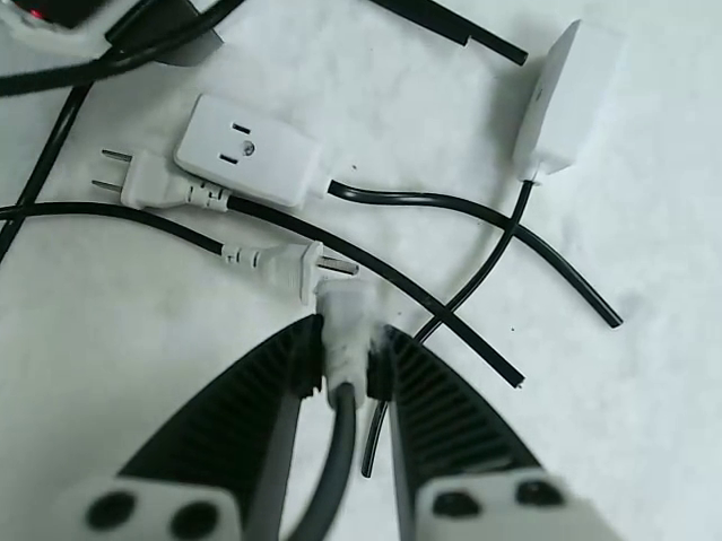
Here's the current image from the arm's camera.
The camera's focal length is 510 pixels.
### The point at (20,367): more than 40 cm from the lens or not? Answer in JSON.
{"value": false}

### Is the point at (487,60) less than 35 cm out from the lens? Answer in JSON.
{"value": true}

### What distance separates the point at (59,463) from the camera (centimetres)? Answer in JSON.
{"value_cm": 20.1}

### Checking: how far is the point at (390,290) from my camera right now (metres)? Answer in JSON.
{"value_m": 0.202}

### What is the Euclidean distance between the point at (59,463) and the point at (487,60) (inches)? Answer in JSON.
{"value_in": 9.2}

